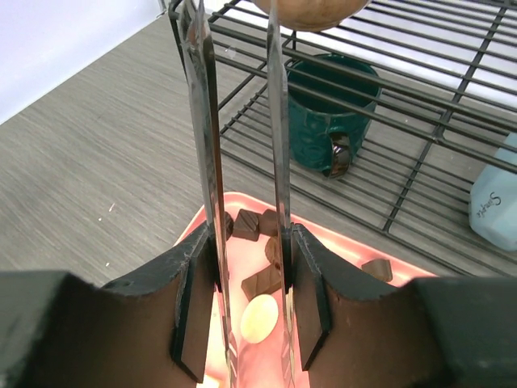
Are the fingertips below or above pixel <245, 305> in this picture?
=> above
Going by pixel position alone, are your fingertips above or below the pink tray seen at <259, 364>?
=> above
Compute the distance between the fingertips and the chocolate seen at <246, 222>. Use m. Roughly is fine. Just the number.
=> 0.16
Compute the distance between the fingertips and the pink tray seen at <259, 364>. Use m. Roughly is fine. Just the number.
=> 0.16
